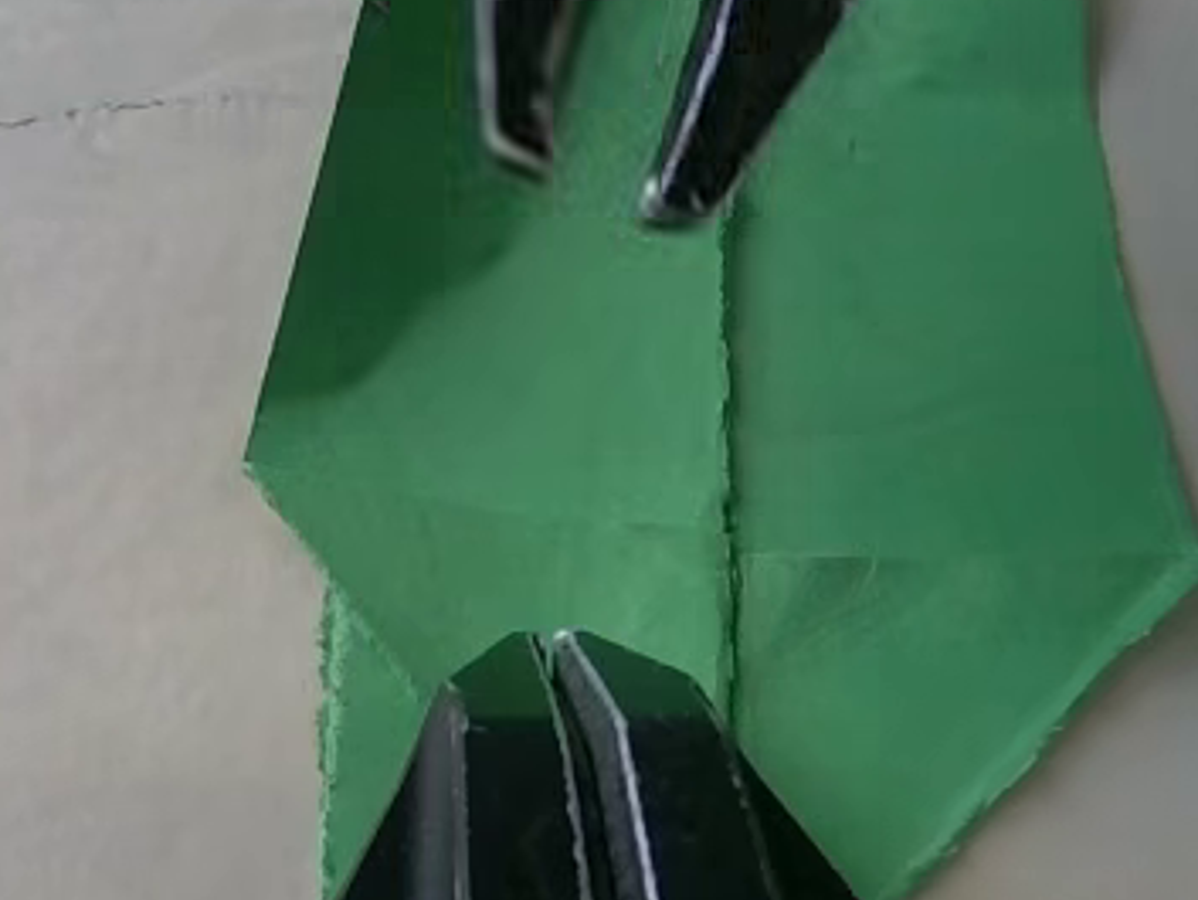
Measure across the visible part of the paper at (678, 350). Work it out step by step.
Physical size ≈ 7.8 cm
Edge pixels: (283, 329), (1147, 376)
Apparent size = √((1147 − 283)² + (376 − 329)²) = 865 px
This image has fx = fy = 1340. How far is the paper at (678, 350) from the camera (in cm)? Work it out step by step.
Distance = focal length × physical size / apparent size = 1340 × 7.8 / 865 = 12.1 cm
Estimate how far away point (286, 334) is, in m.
0.123
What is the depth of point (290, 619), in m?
0.111
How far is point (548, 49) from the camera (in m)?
0.076
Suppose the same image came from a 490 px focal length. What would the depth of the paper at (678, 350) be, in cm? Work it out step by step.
Distance = focal length × physical size / apparent size = 490 × 7.8 / 865 = 4.4 cm
